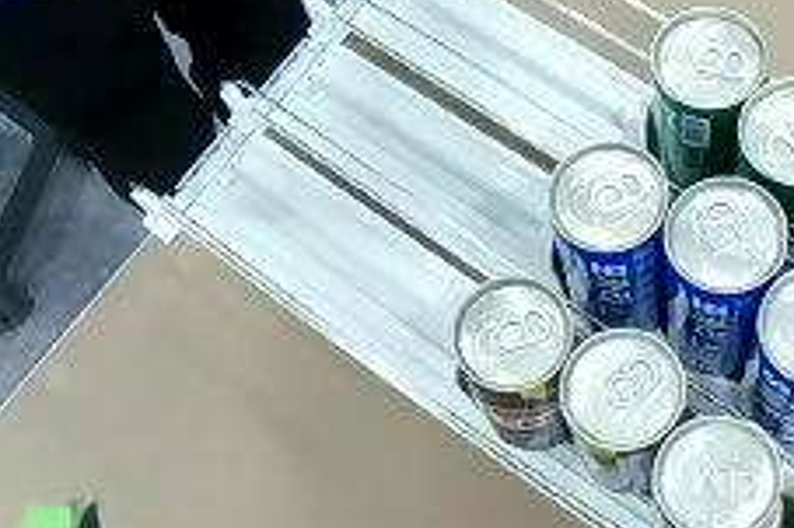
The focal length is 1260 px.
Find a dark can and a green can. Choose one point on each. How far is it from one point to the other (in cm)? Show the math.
Dark can: at (725, 222), depth: about 51.1 cm
Green can: at (708, 54), depth: about 55.0 cm
Difference in the image plane: about 7.2 cm
Depth difference = 55.0 - 51.1 = 3.9 cm
Straight-line distance = sqrt(difference in the image plane^2 + depth difference^2) = sqrt(7.2^2 + 3.9^2) = 8.2 cm
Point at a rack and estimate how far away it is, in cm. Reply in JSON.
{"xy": [365, 187], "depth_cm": 69.9}
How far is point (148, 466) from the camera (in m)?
0.648
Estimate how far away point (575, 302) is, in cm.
58.1
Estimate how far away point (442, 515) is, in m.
0.614
